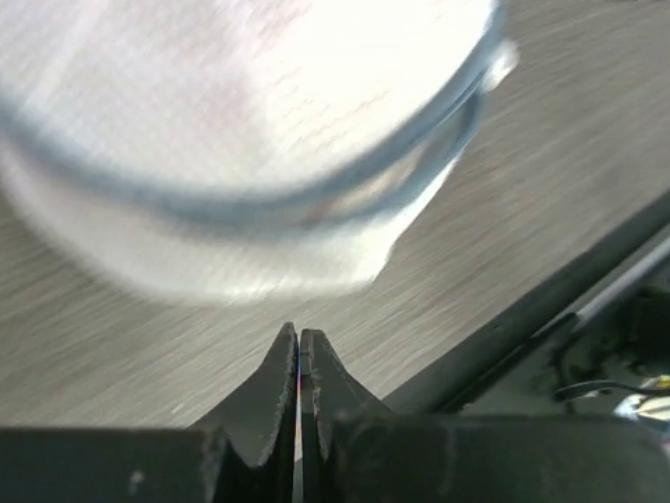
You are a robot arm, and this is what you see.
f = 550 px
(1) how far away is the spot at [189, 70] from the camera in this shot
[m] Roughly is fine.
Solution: Approximately 0.14 m.
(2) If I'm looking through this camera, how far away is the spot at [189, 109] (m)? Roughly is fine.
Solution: Approximately 0.14 m.
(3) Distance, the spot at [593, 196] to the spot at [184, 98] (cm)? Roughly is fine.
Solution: Approximately 36 cm.
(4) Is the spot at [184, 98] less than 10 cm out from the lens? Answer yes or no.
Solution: No.
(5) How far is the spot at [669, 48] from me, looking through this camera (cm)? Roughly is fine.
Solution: Approximately 47 cm.
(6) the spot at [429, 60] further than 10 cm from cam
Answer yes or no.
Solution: Yes.
